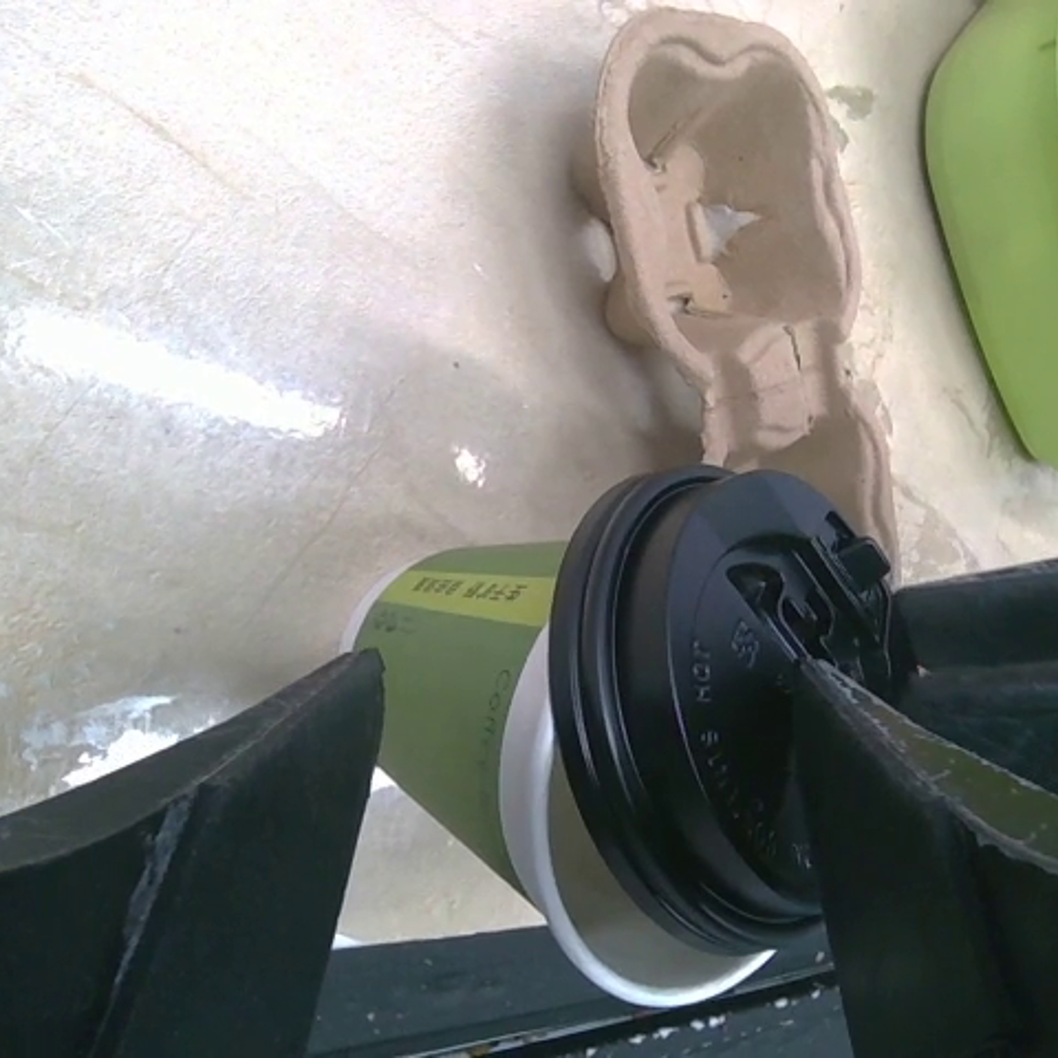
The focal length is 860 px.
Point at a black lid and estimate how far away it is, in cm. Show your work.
Position in the image: (708, 578)
Endpoints: (721, 470), (721, 951)
Apparent size = 951 - 470 = 481 px
Real size: about 7.9 cm
Depth = focal length * real size / apparent size = 860 * 7.9 / 481 = 14.1 cm
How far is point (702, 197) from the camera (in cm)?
29.5
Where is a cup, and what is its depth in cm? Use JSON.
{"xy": [589, 684], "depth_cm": 12.7}
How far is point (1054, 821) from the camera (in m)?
0.08
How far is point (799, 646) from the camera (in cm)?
15.5
